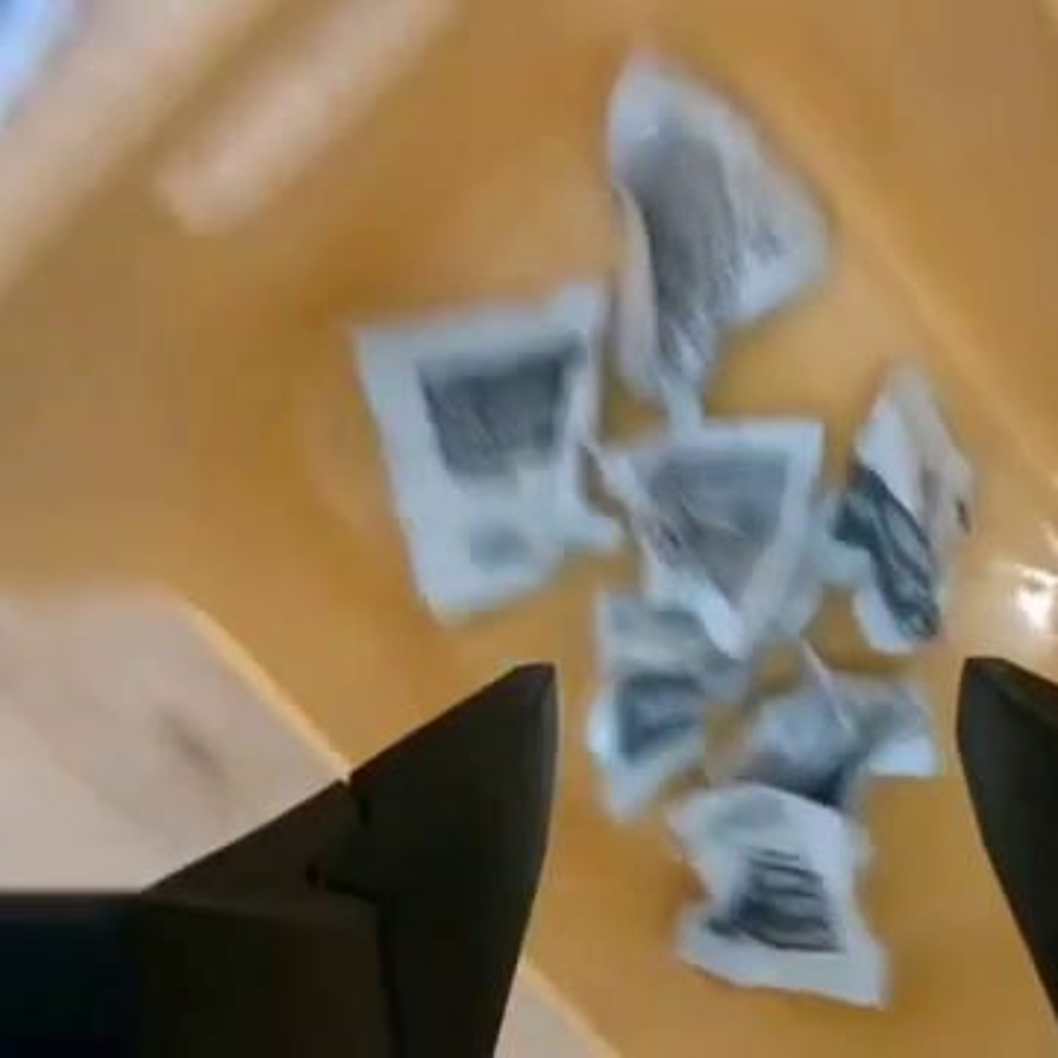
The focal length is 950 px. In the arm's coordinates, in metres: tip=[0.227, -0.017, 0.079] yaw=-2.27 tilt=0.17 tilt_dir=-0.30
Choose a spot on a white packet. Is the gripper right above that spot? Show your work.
White packet: at (477, 377)
Where the gripper would land: (747, 550)
Error right in the picture ~ -0.050 m
Error up in the picture ~ 0.032 m
Picture right, in the arm's axes = (cos(yaw), sin(yaw)) = (cos(-2.27), sin(-2.27)) = (-0.644, -0.765)
Picture up, in the arm's axes = (-sin(yaw), cos(yaw)) = (0.765, -0.644)
Move = error right * picture right + error up * picture up = -0.050 * (-0.644, -0.765) + 0.032 * (0.765, -0.644) = (0.057, 0.018) m
New position = tip + move = (0.227, -0.017) + (0.057, 0.018) = (0.284, 0.001) m
Length of the move = sqrt(0.057**2 + 0.018**2) = 0.060 m
Lined up (within 0.02 m)? 0.060 >= 0.02, so no
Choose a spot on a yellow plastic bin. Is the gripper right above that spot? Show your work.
Yellow plastic bin: at (348, 174)
Where the gripper would land: (747, 550)
Error right in the picture ~ -0.066 m
Error up in the picture ~ 0.066 m
Picture right, in the arm's axes = (cos(yaw), sin(yaw)) = (cos(-2.27), sin(-2.27)) = (-0.644, -0.765)
Picture up, in the arm's axes = (-sin(yaw), cos(yaw)) = (0.765, -0.644)
Move = error right * picture right + error up * picture up = -0.066 * (-0.644, -0.765) + 0.066 * (0.765, -0.644) = (0.093, 0.008) m
New position = tip + move = (0.227, -0.017) + (0.093, 0.008) = (0.320, -0.009) m
Length of the move = sqrt(0.093**2 + 0.008**2) = 0.093 m
Lined up (within 0.02 m)? 0.093 >= 0.02, so no
